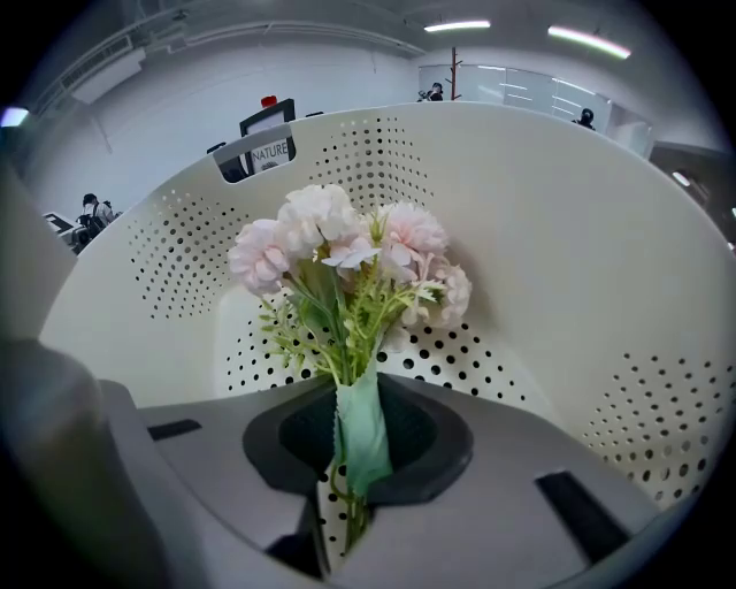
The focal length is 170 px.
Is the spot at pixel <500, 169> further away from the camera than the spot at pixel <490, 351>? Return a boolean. false
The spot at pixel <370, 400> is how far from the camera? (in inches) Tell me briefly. About 3.5 inches.
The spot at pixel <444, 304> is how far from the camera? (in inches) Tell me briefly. Somewhere near 4.2 inches.
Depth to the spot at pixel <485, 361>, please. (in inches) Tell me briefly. Roughly 4.3 inches.
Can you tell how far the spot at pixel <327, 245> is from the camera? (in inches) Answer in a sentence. It's roughly 3.7 inches from the lens.
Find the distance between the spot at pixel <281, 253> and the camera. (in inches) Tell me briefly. Depth: 3.4 inches.
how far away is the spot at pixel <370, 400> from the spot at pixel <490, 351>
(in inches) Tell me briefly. Roughly 3.8 inches.
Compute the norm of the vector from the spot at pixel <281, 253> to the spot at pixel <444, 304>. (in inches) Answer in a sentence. That's roughly 4.1 inches.
